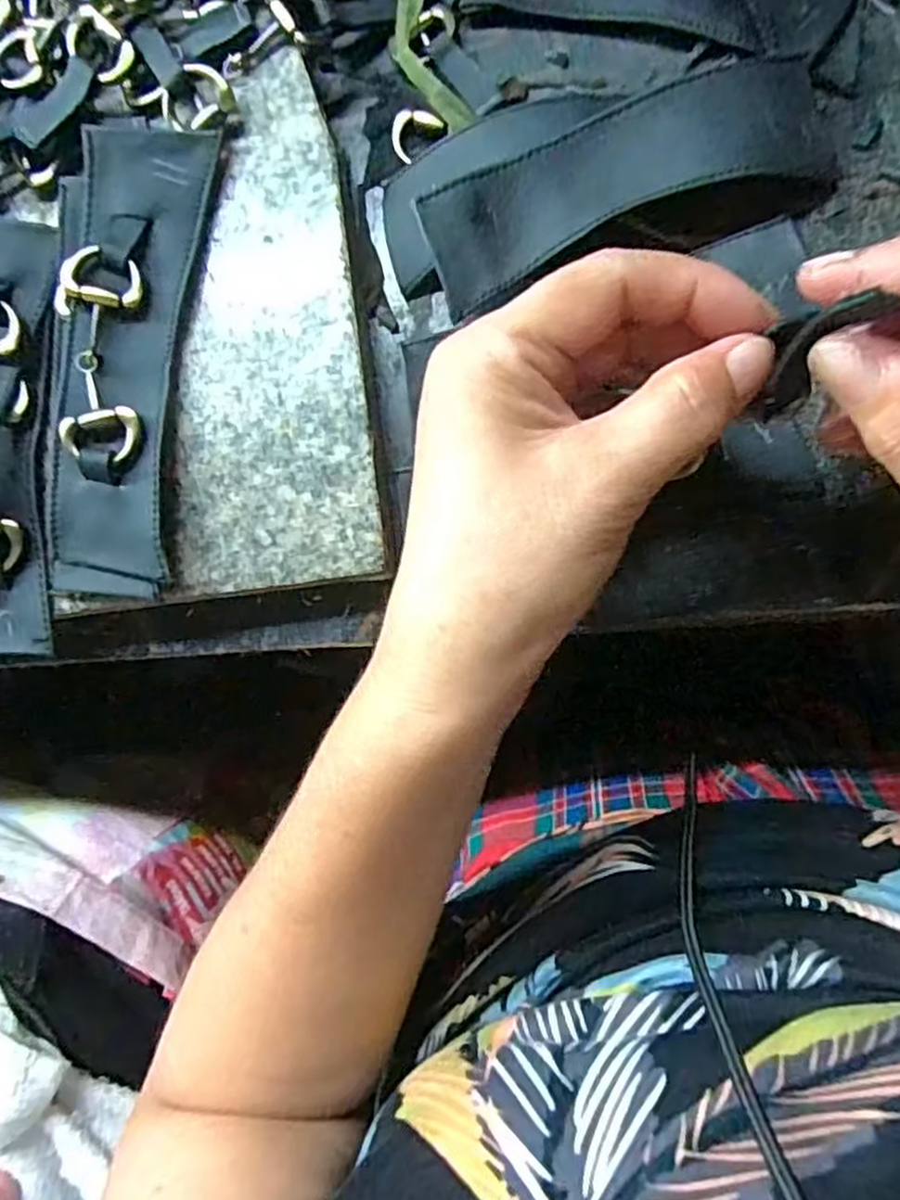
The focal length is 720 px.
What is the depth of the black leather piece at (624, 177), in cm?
22.7
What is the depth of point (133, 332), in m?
0.235
